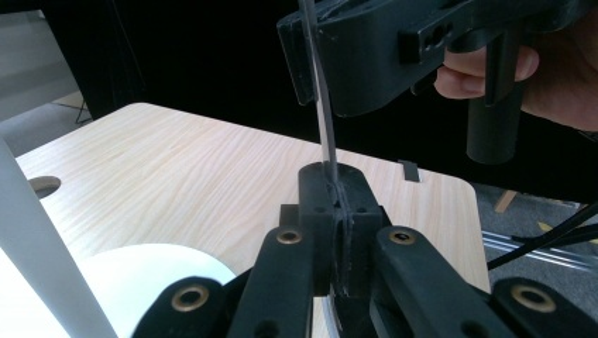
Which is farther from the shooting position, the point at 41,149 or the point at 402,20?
the point at 41,149

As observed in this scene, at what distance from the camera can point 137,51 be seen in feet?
3.96

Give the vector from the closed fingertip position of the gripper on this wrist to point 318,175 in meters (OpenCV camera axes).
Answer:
(-0.003, -0.005, -0.014)

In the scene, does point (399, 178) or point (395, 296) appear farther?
point (399, 178)

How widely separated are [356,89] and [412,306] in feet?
0.16

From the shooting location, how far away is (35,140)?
58.19 inches

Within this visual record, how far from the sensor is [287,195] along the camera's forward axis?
0.39 meters

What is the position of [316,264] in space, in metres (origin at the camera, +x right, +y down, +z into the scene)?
(0.005, 0.025, 0.080)

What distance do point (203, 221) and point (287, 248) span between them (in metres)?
0.30

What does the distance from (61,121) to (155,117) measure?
5.004 feet

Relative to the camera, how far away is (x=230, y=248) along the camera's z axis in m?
0.32

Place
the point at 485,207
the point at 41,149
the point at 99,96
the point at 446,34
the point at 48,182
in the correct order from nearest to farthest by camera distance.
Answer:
the point at 446,34 → the point at 48,182 → the point at 41,149 → the point at 99,96 → the point at 485,207

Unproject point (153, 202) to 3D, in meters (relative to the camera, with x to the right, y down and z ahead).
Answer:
(-0.174, 0.039, 0.363)

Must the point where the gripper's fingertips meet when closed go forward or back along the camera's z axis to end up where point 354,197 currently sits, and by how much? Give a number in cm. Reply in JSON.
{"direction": "back", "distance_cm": 2.7}

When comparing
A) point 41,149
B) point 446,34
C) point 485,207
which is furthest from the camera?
point 485,207

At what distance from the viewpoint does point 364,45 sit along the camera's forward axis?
0.07 m

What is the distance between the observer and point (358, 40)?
0.226ft

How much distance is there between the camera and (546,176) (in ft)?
4.01

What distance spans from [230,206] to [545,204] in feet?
5.45

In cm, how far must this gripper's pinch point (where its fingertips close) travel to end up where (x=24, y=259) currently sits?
13.7

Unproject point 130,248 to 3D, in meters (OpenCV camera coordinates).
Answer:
(-0.162, 0.076, 0.292)

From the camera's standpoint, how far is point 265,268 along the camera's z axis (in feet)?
0.20

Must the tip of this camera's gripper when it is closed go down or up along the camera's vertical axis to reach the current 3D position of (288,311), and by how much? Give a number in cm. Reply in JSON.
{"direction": "down", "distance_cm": 1.7}

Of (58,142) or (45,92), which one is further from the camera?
(45,92)

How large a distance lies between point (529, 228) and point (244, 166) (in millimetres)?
1417

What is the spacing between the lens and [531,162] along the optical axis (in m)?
1.19

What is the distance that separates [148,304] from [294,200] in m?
0.19
